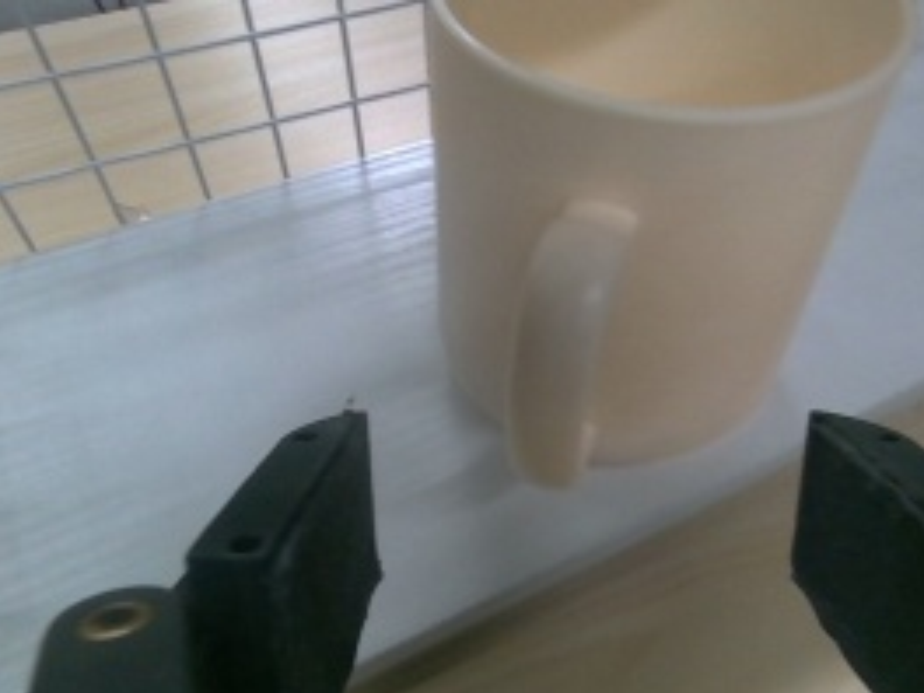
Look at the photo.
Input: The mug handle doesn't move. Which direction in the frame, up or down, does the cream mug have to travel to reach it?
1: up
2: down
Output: 2
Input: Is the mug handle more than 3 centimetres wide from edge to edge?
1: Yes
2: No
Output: 2
